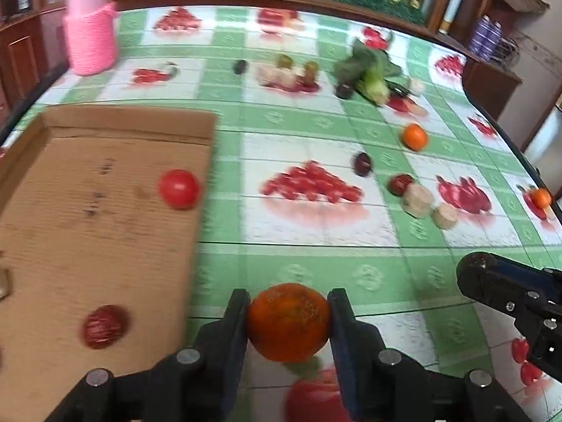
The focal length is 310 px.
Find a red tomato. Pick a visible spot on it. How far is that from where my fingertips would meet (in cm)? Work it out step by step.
Where the fingertips would meet: at (286, 298), depth ≈ 13.1 cm
Red tomato: at (179, 188), depth ≈ 21.7 cm
Ahead = object depth - fingertip depth = 21.7 - 13.1 = 8.6 cm
Right of the fingertips ≈ -7.9 cm
Down from the fingertips ≈ -5.7 cm
Distance = √(ahead² + right² + down²) = √(8.6² + (-7.9)² + (-5.7)²) = 13.0 cm
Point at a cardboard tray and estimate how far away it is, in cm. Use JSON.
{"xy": [70, 210], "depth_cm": 20.8}
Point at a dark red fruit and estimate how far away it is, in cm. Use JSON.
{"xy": [106, 324], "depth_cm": 14.9}
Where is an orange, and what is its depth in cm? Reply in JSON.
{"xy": [287, 317], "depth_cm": 10.1}
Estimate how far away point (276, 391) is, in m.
0.163
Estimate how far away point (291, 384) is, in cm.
16.8
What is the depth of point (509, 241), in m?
0.292
